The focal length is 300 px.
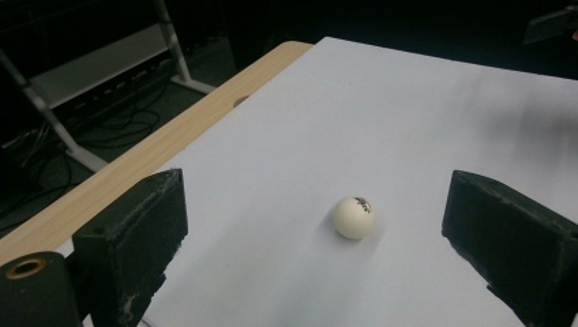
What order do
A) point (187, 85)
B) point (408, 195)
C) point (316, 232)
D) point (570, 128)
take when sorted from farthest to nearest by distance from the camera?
point (187, 85) > point (570, 128) > point (408, 195) > point (316, 232)

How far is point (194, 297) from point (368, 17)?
2.644 feet

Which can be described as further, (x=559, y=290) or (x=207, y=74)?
(x=207, y=74)

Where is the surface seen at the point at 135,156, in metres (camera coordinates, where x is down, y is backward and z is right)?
(-0.012, -0.441, -0.230)

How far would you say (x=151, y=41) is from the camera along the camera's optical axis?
1817 millimetres

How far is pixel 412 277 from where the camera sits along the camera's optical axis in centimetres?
26.1

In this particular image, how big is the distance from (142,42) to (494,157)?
1.95 metres

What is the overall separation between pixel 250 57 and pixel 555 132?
1426 millimetres

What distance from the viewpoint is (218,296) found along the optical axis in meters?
0.26

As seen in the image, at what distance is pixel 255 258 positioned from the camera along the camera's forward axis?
28.7 centimetres

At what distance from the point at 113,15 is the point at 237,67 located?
0.73m

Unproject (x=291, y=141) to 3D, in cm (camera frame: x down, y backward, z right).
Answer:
(-3.1, -40.5, 0.3)

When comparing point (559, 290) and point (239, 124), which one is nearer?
point (559, 290)

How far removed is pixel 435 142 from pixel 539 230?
0.35 meters

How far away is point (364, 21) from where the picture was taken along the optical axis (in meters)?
0.82

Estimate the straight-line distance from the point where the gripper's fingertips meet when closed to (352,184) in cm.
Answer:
23.8

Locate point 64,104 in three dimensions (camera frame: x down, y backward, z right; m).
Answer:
(-0.362, -1.782, -1.363)

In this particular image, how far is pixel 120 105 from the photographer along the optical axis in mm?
1876

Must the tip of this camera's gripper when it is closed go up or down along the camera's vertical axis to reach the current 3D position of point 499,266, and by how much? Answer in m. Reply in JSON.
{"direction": "down", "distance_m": 0.018}

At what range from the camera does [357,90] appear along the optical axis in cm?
47.9

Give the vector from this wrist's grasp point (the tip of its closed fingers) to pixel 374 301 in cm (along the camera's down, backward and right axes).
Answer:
(11.0, -13.7, 6.3)

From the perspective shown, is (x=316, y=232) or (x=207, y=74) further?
(x=207, y=74)

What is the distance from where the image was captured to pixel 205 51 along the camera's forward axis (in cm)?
240.4

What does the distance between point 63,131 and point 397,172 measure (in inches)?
64.05

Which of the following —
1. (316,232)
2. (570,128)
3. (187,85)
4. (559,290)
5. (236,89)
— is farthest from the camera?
(187,85)

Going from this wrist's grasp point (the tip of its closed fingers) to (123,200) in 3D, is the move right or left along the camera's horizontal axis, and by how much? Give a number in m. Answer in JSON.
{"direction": "left", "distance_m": 0.050}

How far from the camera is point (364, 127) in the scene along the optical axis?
1.358 feet
